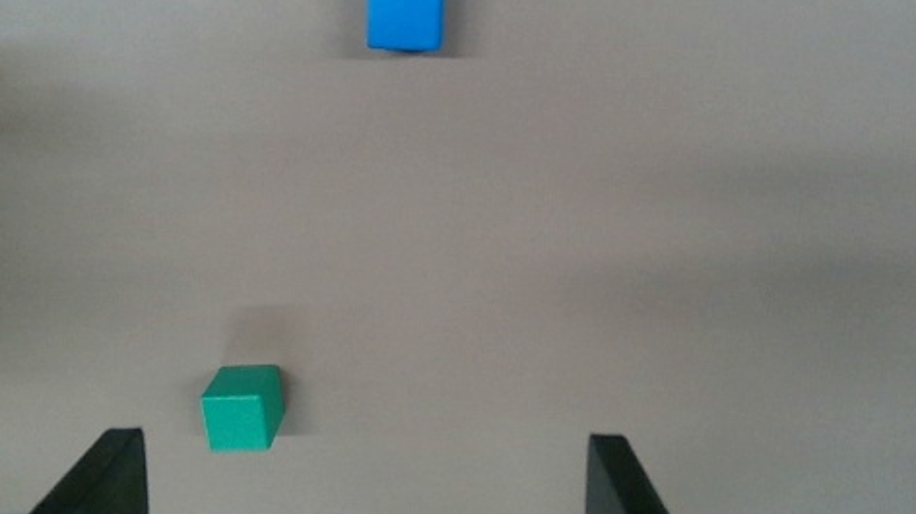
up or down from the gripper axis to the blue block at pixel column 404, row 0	up
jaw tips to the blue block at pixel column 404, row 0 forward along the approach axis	35.1 centimetres
